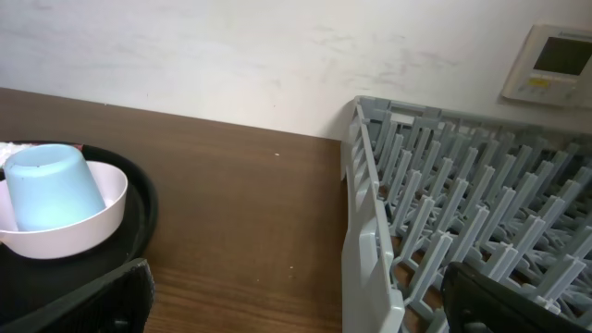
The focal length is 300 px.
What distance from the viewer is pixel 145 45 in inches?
22.34

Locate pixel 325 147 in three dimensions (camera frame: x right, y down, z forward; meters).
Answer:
(0.062, -0.035, 0.586)

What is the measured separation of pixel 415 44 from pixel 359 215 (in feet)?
1.230

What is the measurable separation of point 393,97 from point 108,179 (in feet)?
1.587

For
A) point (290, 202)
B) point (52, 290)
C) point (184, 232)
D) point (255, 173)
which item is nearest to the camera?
point (52, 290)

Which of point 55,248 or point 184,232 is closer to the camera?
point 55,248

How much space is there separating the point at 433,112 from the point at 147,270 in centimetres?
56.8

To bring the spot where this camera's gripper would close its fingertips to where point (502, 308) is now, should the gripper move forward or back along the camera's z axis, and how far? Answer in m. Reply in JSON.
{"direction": "back", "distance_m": 0.027}

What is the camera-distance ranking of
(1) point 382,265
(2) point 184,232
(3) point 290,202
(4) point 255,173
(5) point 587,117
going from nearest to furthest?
(1) point 382,265 → (2) point 184,232 → (3) point 290,202 → (4) point 255,173 → (5) point 587,117

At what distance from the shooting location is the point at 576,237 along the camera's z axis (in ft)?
1.033

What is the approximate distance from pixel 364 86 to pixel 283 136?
0.183 meters

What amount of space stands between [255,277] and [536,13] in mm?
591

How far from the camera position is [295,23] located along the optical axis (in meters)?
0.526

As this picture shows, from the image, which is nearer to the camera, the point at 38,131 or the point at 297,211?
the point at 297,211

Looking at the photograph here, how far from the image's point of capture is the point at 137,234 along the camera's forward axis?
12.81 inches

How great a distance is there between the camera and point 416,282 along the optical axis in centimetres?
27.5

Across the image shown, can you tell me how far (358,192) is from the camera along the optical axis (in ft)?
1.052

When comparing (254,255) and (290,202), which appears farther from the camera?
(290,202)

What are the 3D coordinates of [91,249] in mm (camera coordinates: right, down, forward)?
(-203, 84, 299)

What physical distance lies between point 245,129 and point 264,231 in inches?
11.83

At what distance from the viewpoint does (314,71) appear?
1.841ft

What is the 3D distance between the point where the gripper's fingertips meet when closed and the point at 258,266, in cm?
23.3

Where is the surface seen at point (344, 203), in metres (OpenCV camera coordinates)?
(0.074, 0.054, 0.431)

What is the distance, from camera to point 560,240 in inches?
15.50

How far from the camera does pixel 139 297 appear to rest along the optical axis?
0.087 m

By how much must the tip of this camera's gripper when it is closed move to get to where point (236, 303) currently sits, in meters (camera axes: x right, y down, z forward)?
(-0.052, 0.092, 0.178)

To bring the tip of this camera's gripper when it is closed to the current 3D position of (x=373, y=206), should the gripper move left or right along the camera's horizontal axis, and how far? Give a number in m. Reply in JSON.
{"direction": "right", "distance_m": 0.070}
